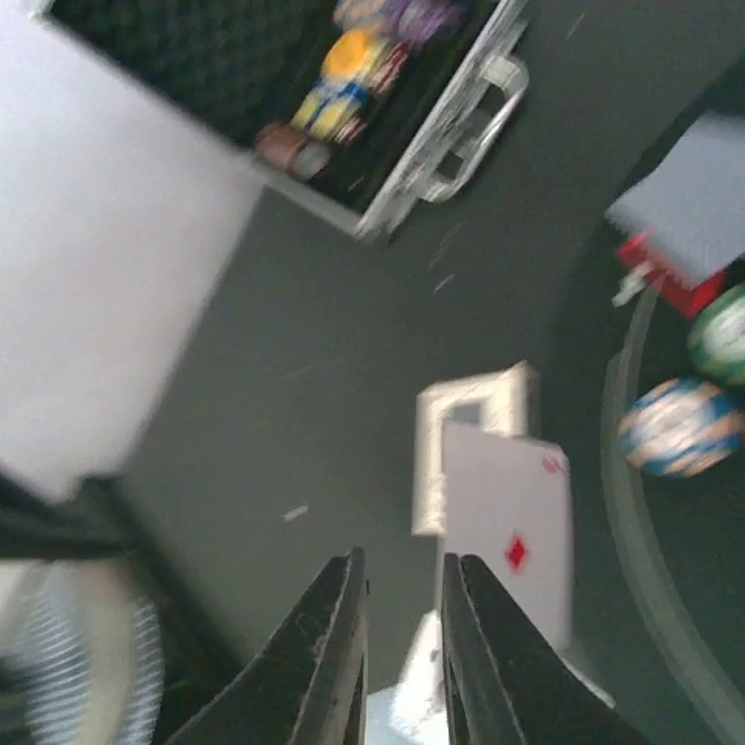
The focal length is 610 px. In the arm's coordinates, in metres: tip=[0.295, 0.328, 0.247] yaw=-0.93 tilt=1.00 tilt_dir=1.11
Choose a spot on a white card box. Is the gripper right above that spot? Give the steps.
White card box: at (505, 396)
Spot straight below the gripper: (709, 614)
Error right in the picture ≈ -0.083 m
Error up in the picture ≈ 0.119 m
Picture right, in the arm's axes = (cos(yaw), sin(yaw)) = (cos(-0.93), sin(-0.93)) = (0.598, -0.802)
Picture up, in the arm's axes = (-sin(yaw), cos(yaw)) = (0.802, 0.598)
Move = error right × picture right + error up × picture up = -0.083 × (0.598, -0.802) + 0.119 × (0.802, 0.598) = (0.046, 0.138) m
New position = tip + move = (0.295, 0.328) + (0.046, 0.138) = (0.341, 0.466) m
Length of the move = √(0.046² + 0.138²) = 0.145 m
Lined up (within 0.02 m)? 0.145 ≥ 0.02, so no
